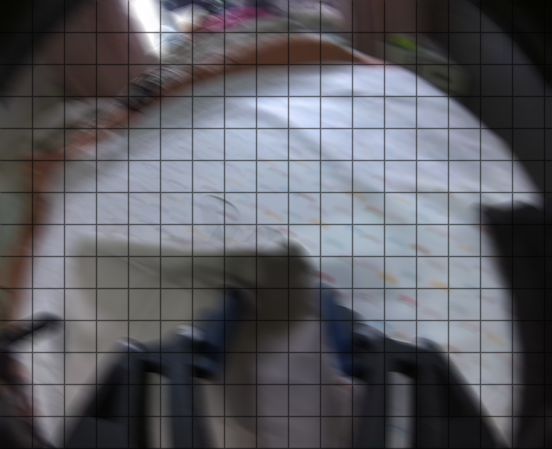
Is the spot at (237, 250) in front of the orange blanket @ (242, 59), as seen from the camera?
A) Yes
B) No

A) Yes

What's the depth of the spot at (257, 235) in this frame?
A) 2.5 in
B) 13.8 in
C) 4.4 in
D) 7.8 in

D) 7.8 in

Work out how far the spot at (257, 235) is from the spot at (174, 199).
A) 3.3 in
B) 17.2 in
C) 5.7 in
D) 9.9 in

C) 5.7 in

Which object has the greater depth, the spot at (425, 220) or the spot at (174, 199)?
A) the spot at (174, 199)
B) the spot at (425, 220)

A) the spot at (174, 199)

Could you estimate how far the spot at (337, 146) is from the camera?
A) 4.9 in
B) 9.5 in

B) 9.5 in

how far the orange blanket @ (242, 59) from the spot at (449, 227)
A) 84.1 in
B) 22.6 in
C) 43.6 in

B) 22.6 in

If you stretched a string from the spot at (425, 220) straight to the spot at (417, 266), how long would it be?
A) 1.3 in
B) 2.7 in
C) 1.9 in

C) 1.9 in

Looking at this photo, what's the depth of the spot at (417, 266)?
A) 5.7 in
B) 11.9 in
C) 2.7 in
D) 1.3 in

A) 5.7 in

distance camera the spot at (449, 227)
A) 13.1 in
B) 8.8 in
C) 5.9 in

C) 5.9 in

